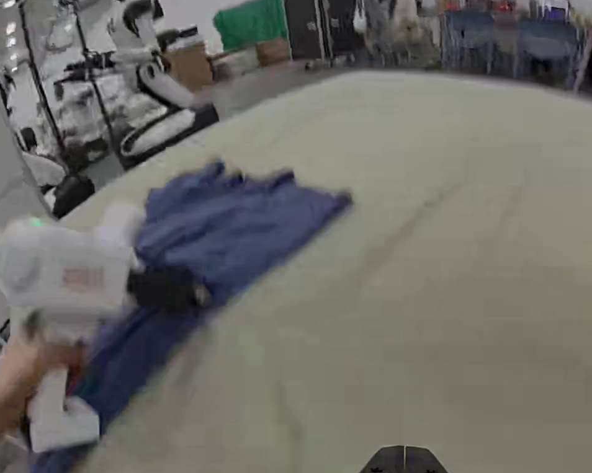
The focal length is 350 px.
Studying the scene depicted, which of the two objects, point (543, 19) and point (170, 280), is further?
point (543, 19)

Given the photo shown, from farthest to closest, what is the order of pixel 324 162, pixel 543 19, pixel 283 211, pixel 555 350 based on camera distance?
pixel 543 19 → pixel 324 162 → pixel 283 211 → pixel 555 350

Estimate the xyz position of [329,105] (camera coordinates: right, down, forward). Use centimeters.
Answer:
(8.0, -38.5, 100.5)

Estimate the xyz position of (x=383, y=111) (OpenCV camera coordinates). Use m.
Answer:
(0.201, -0.321, 0.850)

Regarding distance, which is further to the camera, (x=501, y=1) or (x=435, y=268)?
(x=501, y=1)

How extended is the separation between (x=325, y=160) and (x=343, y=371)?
44.6cm

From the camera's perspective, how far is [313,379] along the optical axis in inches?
10.89

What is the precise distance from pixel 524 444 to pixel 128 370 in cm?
38.1

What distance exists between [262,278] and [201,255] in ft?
0.395

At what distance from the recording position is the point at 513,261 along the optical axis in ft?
1.057

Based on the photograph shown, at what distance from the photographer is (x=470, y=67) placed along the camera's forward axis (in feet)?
11.514

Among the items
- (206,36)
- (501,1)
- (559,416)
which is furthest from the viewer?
(206,36)

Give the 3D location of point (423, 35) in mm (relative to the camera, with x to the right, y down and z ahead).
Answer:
(1227, -2317, 3446)

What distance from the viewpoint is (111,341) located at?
383 millimetres

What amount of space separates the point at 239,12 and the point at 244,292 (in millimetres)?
9509

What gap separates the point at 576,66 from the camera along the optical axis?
2216 mm

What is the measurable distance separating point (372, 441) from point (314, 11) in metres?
5.550

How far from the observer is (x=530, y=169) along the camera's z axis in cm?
47.4

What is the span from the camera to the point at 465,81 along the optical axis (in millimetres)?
1073

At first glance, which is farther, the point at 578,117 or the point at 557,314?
the point at 578,117

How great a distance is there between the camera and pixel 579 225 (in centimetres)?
34.0

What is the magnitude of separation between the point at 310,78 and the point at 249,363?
5.049 meters

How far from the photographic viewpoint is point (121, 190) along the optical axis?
34.58 inches
